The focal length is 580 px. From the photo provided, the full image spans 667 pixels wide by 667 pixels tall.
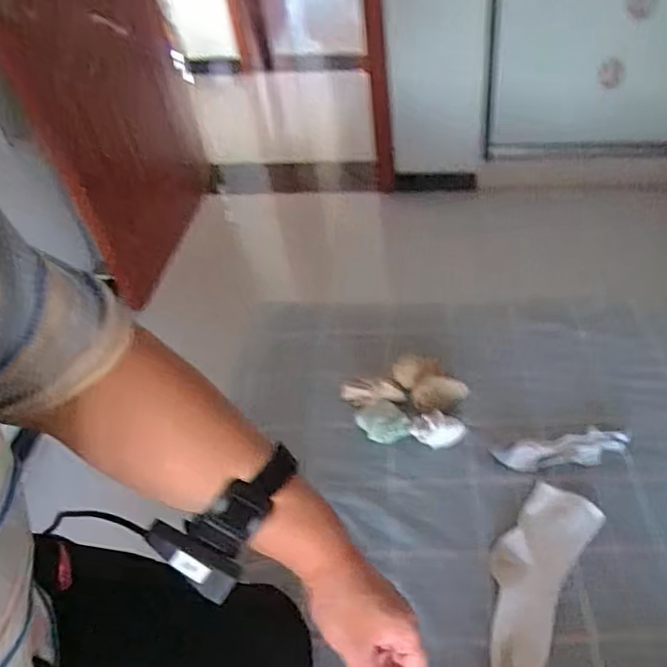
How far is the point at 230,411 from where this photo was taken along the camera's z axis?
0.410 m

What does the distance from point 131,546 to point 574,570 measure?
1.727 ft

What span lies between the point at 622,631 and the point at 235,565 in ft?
1.673

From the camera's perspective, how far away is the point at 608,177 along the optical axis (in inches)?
93.31

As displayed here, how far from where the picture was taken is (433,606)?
688 mm

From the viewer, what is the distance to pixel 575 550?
69.8cm

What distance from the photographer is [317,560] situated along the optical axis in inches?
15.67

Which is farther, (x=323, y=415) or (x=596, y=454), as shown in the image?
(x=323, y=415)

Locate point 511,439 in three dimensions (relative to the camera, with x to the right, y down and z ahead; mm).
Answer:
(276, 164, 849)

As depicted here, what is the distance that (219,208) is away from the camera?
2.541 m

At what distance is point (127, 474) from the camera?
0.400 meters

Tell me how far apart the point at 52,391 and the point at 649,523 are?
28.95 inches

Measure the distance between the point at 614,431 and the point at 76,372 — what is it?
752mm

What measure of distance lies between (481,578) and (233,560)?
42.4 cm

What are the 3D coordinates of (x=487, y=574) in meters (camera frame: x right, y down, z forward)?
(0.203, 0.318, 0.703)

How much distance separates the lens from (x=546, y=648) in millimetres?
615

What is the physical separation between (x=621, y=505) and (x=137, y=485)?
2.138ft

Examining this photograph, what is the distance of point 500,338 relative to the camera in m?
1.017

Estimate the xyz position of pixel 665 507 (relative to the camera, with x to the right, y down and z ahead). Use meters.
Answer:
(0.482, 0.251, 0.746)
